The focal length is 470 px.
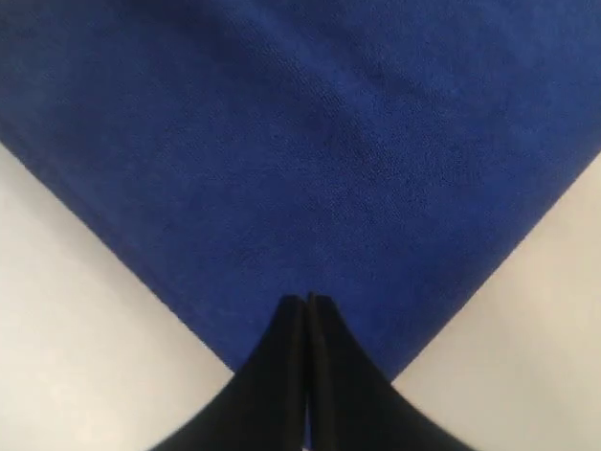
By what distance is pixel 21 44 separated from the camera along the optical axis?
0.151 m

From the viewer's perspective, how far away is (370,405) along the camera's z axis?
0.072 m

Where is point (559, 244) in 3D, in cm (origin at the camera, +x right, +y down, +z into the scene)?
(12.8, 0.9, 23.6)

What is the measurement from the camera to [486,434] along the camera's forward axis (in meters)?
0.230

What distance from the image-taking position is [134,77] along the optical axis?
0.161m

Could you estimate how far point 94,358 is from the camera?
0.174 m

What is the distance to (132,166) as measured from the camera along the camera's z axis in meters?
0.165

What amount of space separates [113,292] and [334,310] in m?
0.102

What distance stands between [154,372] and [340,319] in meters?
0.107

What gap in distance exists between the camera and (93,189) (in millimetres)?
163

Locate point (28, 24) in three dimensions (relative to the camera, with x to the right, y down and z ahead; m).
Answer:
(-0.088, -0.065, 0.150)

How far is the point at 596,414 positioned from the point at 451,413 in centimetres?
9.0

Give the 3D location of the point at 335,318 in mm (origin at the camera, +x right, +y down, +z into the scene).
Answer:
(7, 20, 102)

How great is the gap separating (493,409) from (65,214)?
0.678ft

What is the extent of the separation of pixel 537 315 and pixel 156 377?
0.179 metres

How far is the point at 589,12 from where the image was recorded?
0.691ft

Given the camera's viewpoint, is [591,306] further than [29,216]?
Yes

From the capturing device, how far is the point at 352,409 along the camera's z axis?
0.071m

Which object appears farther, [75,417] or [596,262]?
[596,262]

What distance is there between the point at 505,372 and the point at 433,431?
18.9cm

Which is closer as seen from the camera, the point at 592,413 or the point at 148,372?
the point at 148,372
